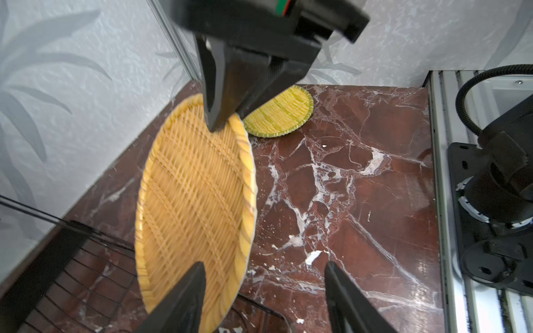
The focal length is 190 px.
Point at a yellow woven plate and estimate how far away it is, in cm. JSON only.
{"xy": [286, 112], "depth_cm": 45.7}
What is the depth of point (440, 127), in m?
0.347
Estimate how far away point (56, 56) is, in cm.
41.2
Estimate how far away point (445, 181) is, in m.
0.291
